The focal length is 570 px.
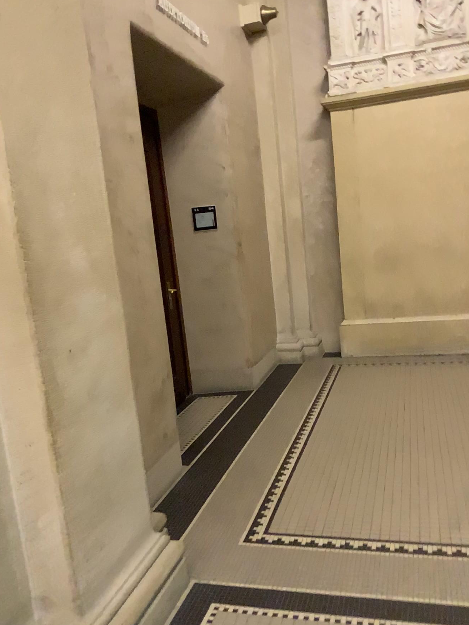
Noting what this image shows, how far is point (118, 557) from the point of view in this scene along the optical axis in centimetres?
211

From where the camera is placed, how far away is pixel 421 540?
255 centimetres

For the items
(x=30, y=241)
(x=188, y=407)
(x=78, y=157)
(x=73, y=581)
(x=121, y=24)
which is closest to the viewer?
(x=30, y=241)

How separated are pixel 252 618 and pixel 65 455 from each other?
39.4 inches

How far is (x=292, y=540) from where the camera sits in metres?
2.67

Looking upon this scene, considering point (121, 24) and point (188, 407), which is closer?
point (121, 24)

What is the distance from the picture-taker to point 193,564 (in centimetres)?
256

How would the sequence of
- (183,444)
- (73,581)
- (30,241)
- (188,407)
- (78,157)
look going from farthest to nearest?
(188,407)
(183,444)
(78,157)
(73,581)
(30,241)

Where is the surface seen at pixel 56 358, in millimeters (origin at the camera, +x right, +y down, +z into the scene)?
(-563, 148, 1815)

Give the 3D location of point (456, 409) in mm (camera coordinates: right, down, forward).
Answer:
(1620, 711, 4132)

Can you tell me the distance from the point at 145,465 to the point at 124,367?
1.04 m

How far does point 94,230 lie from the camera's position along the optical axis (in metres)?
2.07

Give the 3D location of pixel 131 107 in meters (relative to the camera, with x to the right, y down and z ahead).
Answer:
(-0.58, -1.16, 3.24)

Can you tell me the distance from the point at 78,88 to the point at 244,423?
114 inches

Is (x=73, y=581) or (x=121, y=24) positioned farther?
(x=121, y=24)

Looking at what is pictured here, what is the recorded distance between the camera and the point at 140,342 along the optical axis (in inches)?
123

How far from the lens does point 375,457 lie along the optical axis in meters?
3.47

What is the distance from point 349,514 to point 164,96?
3.47 metres

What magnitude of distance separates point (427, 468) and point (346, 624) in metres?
1.37

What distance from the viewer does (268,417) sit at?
173 inches

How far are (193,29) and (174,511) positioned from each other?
3387mm

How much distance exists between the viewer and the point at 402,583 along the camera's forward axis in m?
2.27
